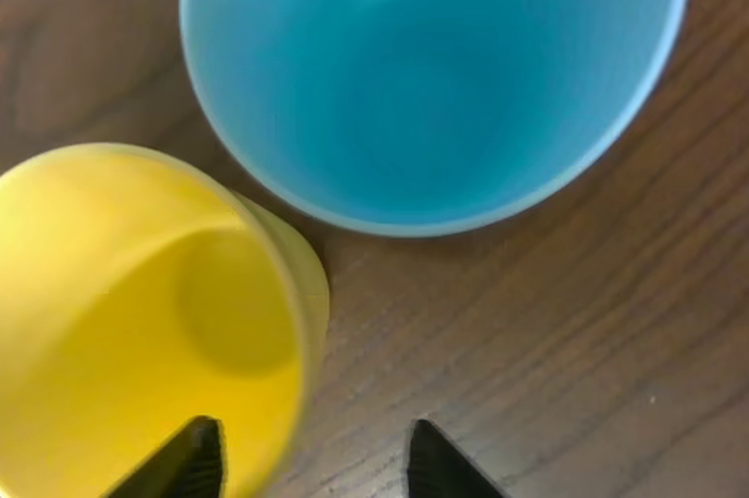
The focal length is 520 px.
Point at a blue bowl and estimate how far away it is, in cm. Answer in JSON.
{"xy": [414, 106], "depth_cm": 15.9}
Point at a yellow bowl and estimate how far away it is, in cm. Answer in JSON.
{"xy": [202, 304], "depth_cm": 17.7}
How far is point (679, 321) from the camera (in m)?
0.147
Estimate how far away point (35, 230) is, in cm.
10.7
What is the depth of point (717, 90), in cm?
14.2
